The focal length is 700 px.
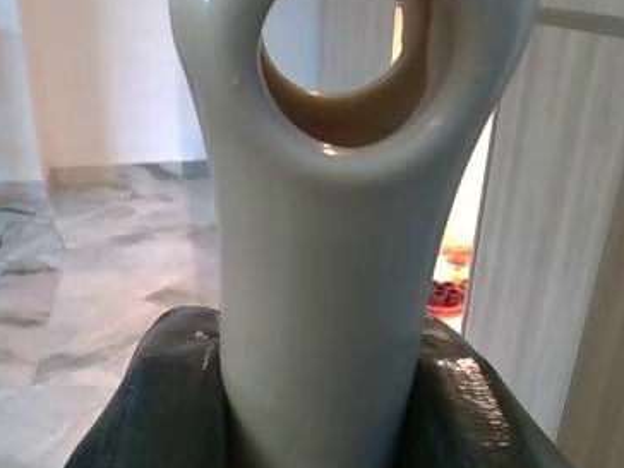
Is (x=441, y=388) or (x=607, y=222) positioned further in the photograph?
(x=607, y=222)

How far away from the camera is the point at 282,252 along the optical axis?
2.44 inches

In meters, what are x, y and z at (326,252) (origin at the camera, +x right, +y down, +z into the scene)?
(0.001, 0.002, 0.061)

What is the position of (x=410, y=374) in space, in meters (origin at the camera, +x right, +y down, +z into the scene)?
(0.010, 0.014, 0.071)

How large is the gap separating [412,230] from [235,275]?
0.67 inches

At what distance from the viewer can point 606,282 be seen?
1.06 m

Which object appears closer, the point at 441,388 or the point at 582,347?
the point at 441,388

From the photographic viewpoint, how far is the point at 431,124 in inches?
2.46

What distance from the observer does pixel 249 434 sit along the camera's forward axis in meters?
0.07

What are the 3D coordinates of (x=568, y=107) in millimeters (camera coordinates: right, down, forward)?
(393, -194, 1136)

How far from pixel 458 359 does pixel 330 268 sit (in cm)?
2.5

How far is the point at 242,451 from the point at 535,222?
1232 millimetres

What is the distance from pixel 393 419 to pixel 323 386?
0.033ft

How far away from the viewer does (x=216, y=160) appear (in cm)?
6.4

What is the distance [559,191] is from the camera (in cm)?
116.0

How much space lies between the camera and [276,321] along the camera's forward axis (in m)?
0.06

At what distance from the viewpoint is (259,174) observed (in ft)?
0.20

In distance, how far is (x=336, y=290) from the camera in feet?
0.20

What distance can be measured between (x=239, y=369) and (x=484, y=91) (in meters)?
0.04
